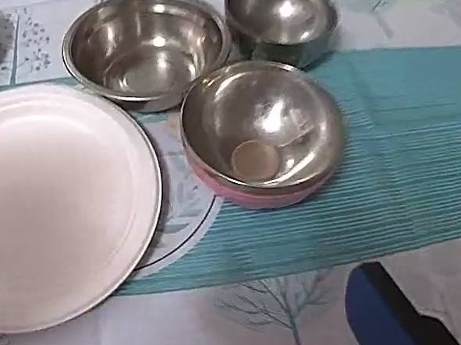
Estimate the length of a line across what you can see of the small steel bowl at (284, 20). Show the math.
Physical size: about 10.5 cm
Opposite edges: (225, 8), (334, 29)
Size in the image = sqrt((334 - 225)^2 + (29 - 8)^2) = 111 px
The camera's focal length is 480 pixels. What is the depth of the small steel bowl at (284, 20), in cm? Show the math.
Depth = focal length * physical size / size in the image = 480 * 10.5 / 111 = 45.4 cm
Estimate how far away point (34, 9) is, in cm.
53.9
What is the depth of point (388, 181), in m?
0.372
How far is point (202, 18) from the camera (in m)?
0.447
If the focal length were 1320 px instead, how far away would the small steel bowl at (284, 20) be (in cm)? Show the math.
Depth = focal length * physical size / size in the image = 1320 * 10.5 / 111 = 124.9 cm
